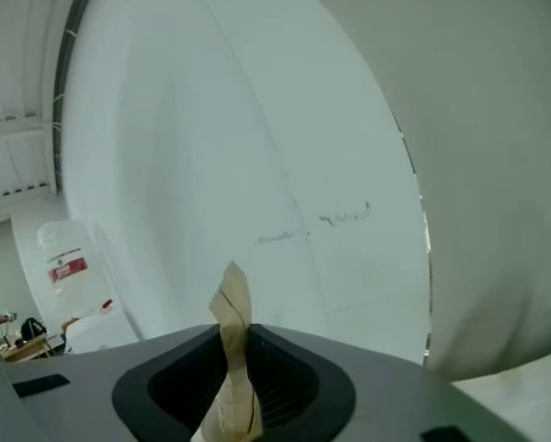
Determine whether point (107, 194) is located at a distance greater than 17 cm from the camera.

Yes

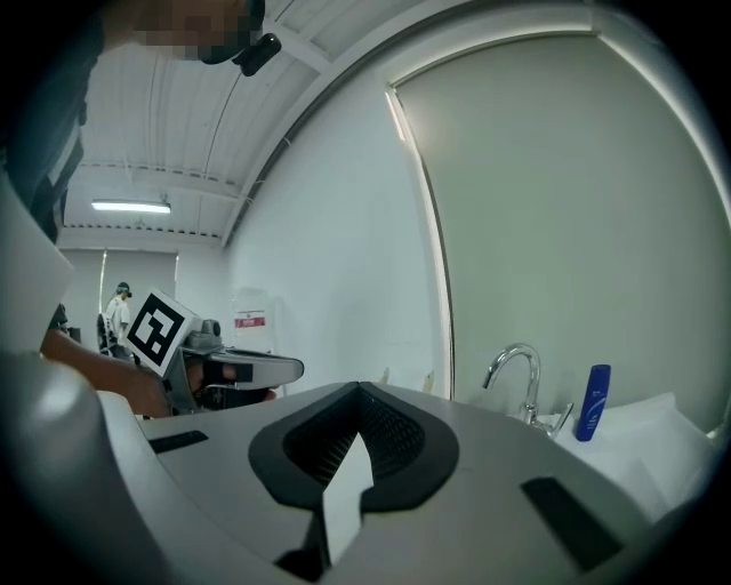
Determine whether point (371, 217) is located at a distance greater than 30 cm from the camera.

Yes

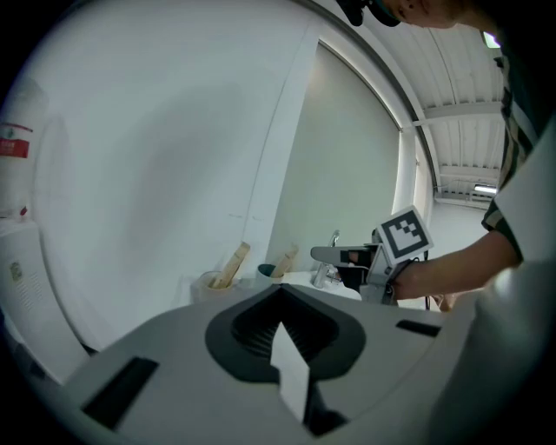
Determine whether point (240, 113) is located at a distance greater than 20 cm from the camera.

Yes

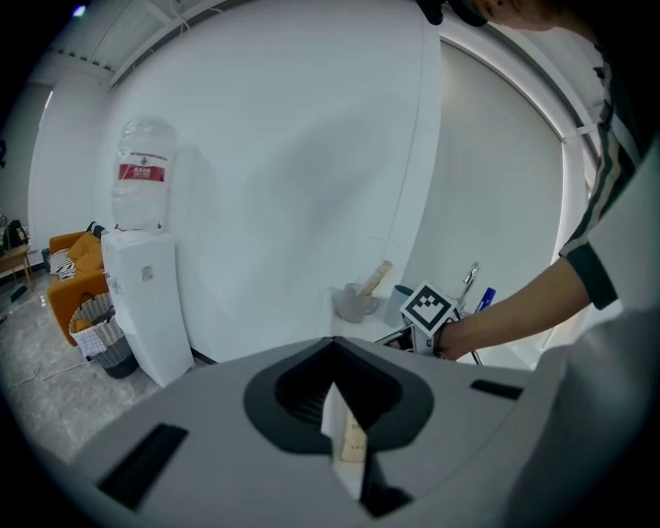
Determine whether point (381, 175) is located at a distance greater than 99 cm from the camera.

No

